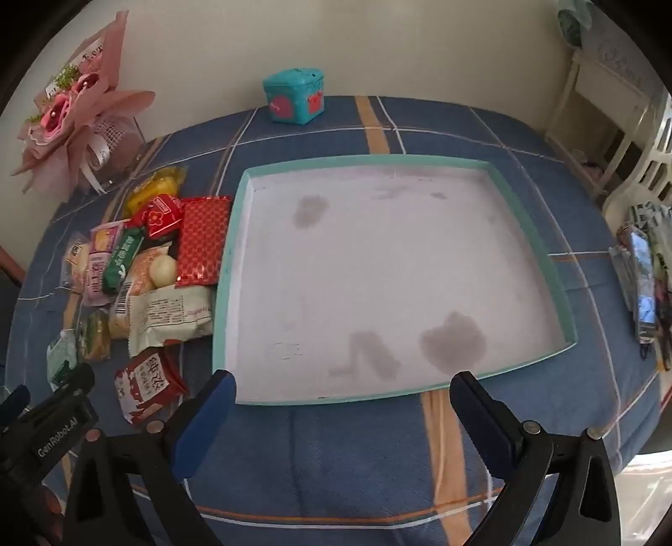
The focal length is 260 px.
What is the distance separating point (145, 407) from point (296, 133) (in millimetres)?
384

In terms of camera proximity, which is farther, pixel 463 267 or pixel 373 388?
pixel 463 267

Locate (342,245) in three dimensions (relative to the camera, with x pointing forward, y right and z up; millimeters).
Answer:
(229, 2, 44)

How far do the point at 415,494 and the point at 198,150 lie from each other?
1.681 ft

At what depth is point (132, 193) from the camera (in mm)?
236

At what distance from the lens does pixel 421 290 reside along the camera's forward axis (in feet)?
0.682

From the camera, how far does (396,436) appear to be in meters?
0.158

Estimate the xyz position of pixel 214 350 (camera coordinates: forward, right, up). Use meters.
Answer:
(0.160, -0.087, -0.039)

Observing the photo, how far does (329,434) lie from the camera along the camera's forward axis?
0.160 metres

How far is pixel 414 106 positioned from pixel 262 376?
1.644 feet

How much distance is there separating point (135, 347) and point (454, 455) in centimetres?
25.2

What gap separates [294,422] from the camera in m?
0.164

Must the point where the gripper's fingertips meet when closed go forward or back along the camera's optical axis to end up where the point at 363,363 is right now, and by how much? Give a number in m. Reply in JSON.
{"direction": "forward", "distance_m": 0.055}

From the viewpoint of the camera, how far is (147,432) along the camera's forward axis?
0.054 metres

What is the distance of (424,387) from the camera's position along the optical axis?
0.169 metres

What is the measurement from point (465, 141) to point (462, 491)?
440 millimetres

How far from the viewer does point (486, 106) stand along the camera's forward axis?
394 mm

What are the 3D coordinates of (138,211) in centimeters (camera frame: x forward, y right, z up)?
(22.0, -23.4, 9.7)

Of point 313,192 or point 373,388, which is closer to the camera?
point 373,388

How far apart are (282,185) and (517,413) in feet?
1.051

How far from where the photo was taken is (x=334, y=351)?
188 millimetres

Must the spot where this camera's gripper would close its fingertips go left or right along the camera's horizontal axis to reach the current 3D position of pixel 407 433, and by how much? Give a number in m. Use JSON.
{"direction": "right", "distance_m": 0.046}

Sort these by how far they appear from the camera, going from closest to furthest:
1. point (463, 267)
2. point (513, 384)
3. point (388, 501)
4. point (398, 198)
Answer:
point (388, 501), point (513, 384), point (463, 267), point (398, 198)

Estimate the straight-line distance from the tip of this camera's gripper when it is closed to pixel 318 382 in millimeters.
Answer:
58

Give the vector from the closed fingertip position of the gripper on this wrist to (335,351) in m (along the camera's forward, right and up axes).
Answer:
(0.059, -0.005, -0.006)

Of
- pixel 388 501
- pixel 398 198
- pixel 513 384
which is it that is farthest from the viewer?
pixel 398 198

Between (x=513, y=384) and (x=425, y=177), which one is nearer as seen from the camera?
(x=513, y=384)
